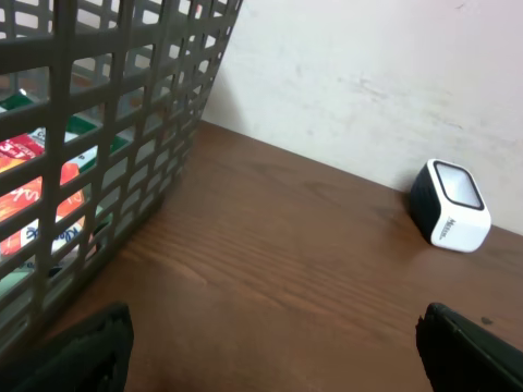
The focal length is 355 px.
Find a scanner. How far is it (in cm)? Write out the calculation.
Pixel: (450, 205)
Opposite edges: (409, 193), (491, 220)
Apparent span = √((491 − 409)² + (220 − 193)²) = 86 px
Real span ≈ 12.3 cm
Depth = focal length × real span ÷ apparent span = 355 × 12.3 ÷ 86 = 50.8 cm
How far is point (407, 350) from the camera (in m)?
0.33
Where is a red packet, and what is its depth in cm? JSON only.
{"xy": [18, 147], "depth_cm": 29.0}
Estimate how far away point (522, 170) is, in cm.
59.3
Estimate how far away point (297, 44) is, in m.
0.54
